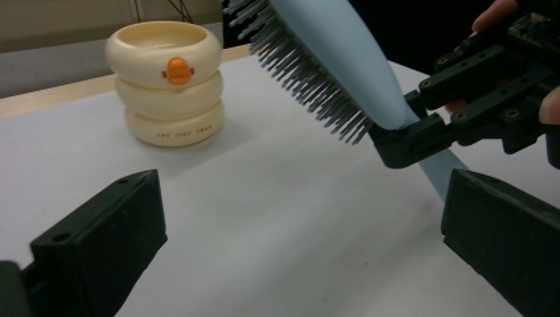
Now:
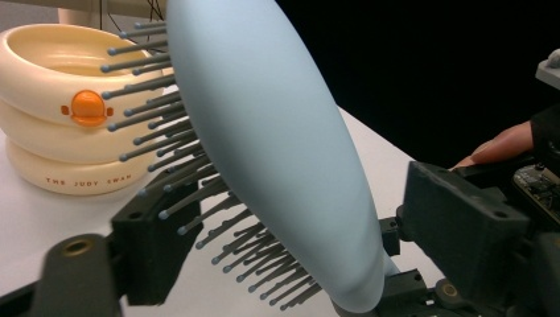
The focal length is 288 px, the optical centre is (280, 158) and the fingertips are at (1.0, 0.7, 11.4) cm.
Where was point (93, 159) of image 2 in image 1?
[185, 113]
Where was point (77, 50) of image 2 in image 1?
[156, 41]
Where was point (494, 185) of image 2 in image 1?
[494, 43]
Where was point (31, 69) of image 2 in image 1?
[137, 50]
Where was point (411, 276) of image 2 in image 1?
[431, 117]
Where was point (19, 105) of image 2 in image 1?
[133, 79]
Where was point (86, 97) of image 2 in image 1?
[176, 61]
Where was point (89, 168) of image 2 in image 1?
[183, 122]
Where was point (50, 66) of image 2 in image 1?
[148, 48]
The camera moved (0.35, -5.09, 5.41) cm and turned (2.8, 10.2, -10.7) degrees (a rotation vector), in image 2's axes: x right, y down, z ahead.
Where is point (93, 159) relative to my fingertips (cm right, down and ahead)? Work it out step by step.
In image 1: (185, 113)
Lens distortion: small
Without the rotation = (185, 113) rotated by (-2.8, -10.2, 10.7) degrees = (135, 101)
Parallax in y = 101 − 159 = -58 px
Pixels from centre = 101 − 158 = -57 px
Depth = (focal length × move down − pixels from centre × move ahead) ÷ parallax = (288 × (-5.09) − (-57) × 5.41) ÷ (-58) = (-1465.92 − (-308.37)) ÷ (-58) = -1157.55 ÷ (-58) = 20.0 cm
Right of the camera = (x − centre x) × depth ÷ focal length = (93 − 280) × 20.0 ÷ 288 = -13.0 cm
Down from the camera = (y − centre y) × depth ÷ focal length = (159 − 158) × 20.0 ÷ 288 = 0.1 cm
Offset = (right, down, depth) − fingertips = (-13.0, 0.1, 20.0) − (1.0, 0.7, 11.4) = (-14.0, -0.6, 8.6) cm
Would the fingertips close on that exact spot? no
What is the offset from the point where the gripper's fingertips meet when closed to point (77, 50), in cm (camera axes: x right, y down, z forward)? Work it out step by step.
In image 1: (156, 41)
Lens distortion: small
Without the rotation = (156, 41) rotated by (-2.8, -10.2, 10.7) degrees = (119, 20)
Parallax in x = 119 − 77 = 42 px
Pixels from centre = 119 − 280 = -161 px
Depth = (focal length × move right − pixels from centre × move ahead) ÷ parallax = (288 × 0.35 − (-161) × 5.41) ÷ 42 = (100.8 − (-871.01)) ÷ 42 = 971.81 ÷ 42 = 23.1 cm
Right of the camera ≈ -16.5 cm
Down from the camera ≈ -8.8 cm
Offset = (right, down, depth) − fingertips = (-16.5, -8.8, 23.1) − (1.0, 0.7, 11.4) = (-17.5, -9.5, 11.7) cm
Would the fingertips close on that exact spot? no
